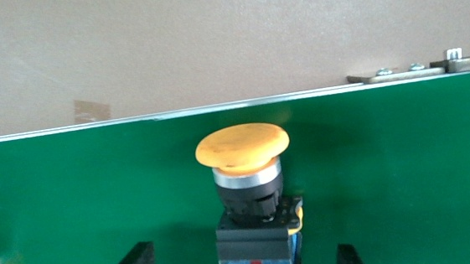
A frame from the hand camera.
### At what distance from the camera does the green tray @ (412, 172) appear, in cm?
15.0

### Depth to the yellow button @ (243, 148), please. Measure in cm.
13.4

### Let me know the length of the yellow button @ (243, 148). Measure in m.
0.039

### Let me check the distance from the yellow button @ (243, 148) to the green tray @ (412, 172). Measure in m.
0.080

